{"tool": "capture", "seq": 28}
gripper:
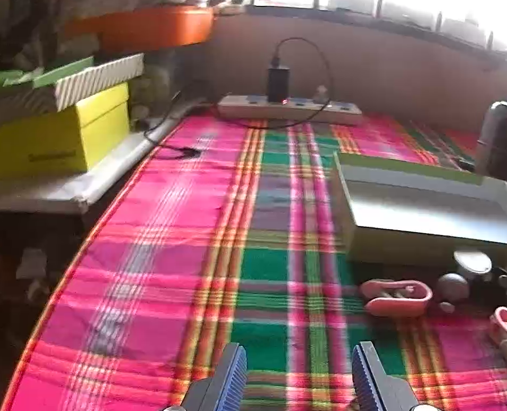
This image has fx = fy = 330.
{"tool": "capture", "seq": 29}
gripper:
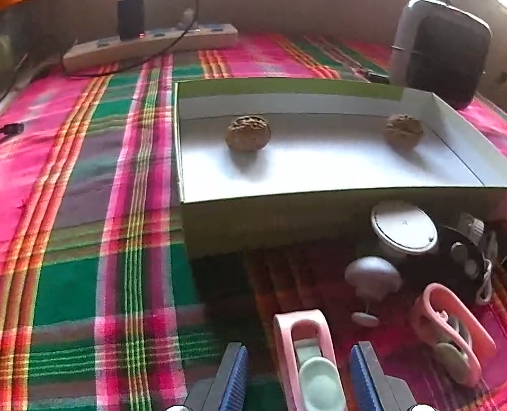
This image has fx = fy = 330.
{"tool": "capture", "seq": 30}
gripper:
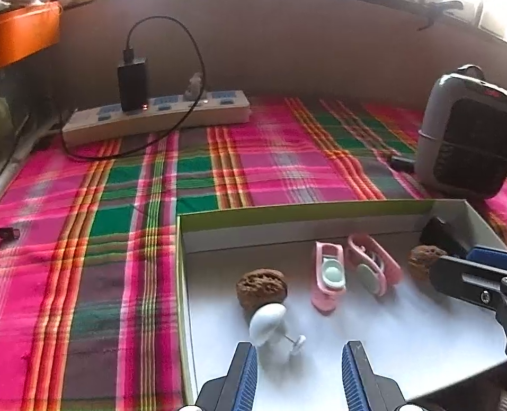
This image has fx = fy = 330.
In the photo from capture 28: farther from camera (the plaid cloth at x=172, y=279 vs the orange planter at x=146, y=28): the orange planter
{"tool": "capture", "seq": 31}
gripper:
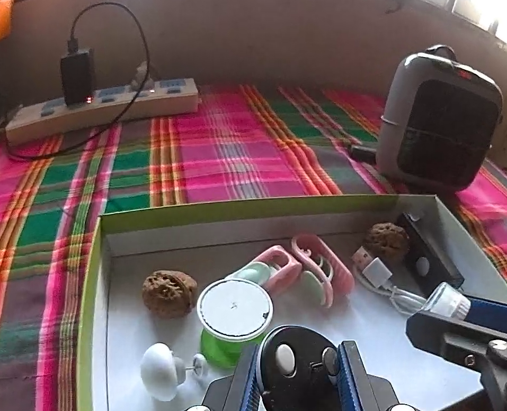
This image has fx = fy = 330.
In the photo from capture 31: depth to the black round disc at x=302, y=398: 4 inches
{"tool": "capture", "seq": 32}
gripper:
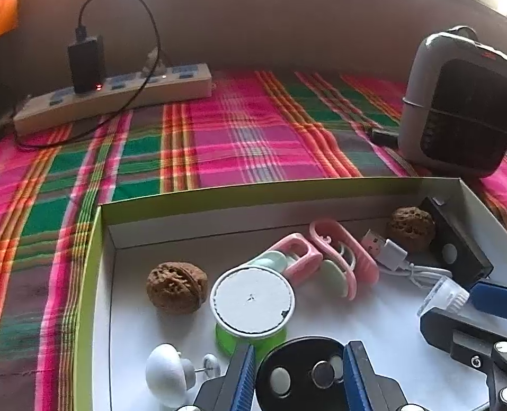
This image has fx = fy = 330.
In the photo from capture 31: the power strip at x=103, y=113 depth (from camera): 14 inches
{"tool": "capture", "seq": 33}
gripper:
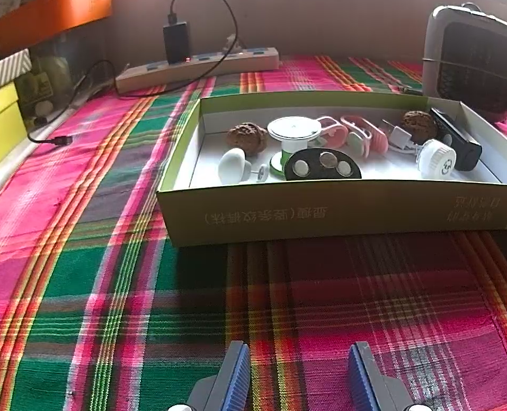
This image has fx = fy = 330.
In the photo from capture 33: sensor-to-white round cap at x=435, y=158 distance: 8 inches
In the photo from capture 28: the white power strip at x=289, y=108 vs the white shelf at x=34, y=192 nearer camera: the white shelf
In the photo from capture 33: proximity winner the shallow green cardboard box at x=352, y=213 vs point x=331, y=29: the shallow green cardboard box at x=352, y=213
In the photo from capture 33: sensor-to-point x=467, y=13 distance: 10 inches
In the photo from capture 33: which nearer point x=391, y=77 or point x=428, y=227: point x=428, y=227
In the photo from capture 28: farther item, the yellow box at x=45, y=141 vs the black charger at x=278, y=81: the black charger
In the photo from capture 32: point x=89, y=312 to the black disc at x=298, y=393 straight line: 4 inches
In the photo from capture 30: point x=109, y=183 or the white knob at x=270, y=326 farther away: point x=109, y=183
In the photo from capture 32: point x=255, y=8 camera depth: 18 inches
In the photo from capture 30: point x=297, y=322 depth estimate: 7 inches
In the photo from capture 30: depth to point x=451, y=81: 10 inches
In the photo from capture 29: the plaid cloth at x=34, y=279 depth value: 6 inches
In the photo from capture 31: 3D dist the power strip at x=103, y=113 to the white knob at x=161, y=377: 13 inches
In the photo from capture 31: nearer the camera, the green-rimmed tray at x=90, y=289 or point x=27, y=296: the green-rimmed tray at x=90, y=289
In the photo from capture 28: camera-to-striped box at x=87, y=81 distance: 14 inches
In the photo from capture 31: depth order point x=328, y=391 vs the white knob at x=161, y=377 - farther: the white knob at x=161, y=377
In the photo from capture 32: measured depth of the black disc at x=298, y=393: 4 inches
